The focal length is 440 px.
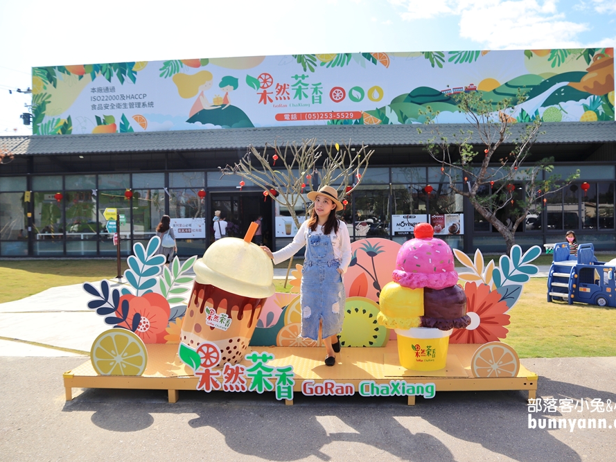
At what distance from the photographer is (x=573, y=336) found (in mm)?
5723

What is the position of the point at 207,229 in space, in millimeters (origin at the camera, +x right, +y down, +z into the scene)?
(-3643, -50, 15988)

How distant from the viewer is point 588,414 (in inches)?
137

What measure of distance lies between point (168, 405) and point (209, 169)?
42.0 feet

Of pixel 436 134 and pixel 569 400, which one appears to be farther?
pixel 436 134

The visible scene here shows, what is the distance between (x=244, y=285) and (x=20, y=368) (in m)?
3.06

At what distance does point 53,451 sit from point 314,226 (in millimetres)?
2599

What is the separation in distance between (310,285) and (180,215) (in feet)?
42.9

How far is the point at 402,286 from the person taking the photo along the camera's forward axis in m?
3.80

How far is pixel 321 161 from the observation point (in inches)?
641

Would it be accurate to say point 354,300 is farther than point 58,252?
No

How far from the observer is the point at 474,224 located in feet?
51.0

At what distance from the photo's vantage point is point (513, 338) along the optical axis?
5.72 m

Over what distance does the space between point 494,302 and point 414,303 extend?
1183mm

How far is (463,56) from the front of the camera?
16.2 meters

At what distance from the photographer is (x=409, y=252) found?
3809 millimetres

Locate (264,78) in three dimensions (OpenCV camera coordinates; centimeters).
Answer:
(-165, -576, 1662)

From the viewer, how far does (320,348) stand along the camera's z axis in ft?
15.4

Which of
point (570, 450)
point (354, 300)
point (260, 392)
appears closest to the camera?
point (570, 450)

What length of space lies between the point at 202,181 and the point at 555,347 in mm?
13122

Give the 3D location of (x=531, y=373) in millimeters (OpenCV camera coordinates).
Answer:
(1921, 1229, 3756)

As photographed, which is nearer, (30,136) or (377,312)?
(377,312)

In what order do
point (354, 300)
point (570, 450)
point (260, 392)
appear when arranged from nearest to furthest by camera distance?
point (570, 450) < point (260, 392) < point (354, 300)
